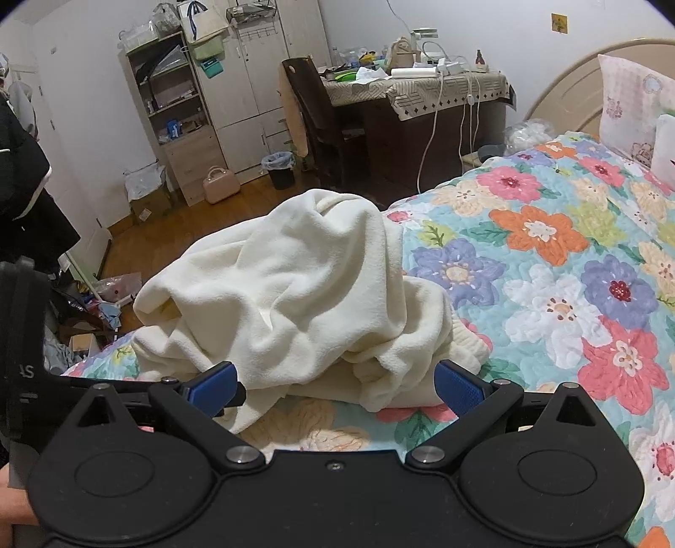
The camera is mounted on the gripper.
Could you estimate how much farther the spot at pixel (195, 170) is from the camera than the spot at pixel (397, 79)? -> 1.43 m.
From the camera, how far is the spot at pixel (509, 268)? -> 0.42 m.
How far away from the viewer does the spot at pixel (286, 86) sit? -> 1.55 m.
